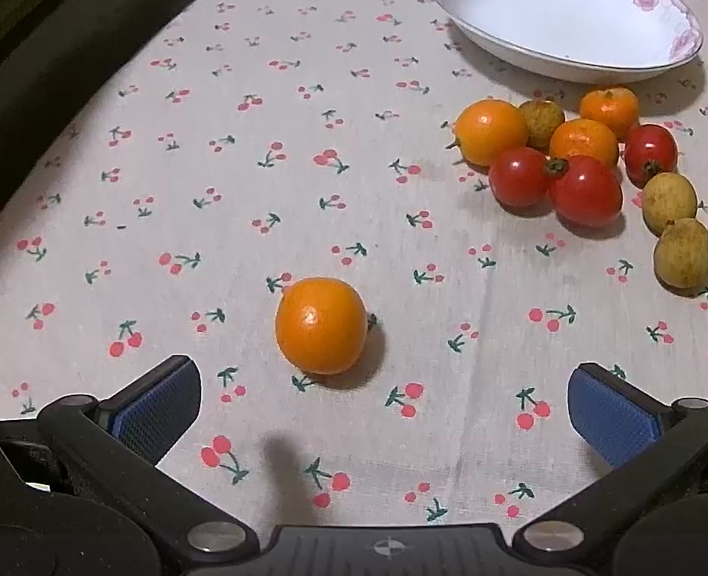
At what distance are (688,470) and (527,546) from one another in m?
0.031

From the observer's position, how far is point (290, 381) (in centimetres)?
21.1

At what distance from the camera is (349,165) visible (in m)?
0.276

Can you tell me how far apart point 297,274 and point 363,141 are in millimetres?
88

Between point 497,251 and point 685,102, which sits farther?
point 685,102

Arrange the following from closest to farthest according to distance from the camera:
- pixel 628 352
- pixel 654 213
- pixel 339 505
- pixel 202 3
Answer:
pixel 339 505, pixel 628 352, pixel 654 213, pixel 202 3

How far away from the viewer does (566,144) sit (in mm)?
249

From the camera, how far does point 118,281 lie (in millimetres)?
239

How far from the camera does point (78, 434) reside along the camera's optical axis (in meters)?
0.086

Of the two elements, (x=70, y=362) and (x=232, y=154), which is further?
(x=232, y=154)

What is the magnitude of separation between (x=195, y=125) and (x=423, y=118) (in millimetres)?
125

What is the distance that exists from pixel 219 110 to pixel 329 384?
0.177 meters

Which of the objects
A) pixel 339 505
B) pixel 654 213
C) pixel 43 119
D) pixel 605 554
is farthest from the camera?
pixel 43 119

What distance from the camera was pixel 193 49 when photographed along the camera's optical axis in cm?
34.5

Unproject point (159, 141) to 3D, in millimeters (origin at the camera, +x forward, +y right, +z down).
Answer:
(290, -106, -77)

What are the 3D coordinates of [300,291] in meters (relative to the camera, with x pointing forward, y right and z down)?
(0.199, -0.019, 0.001)

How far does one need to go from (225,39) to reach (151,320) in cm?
21.8

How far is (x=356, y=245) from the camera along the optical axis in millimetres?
247

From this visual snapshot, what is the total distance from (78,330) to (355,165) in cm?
15.2

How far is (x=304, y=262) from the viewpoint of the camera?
24.3 cm

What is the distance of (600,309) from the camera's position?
8.73 inches

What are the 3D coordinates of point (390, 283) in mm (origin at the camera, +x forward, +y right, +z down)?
(235, 15, -2)

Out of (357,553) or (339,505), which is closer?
(357,553)
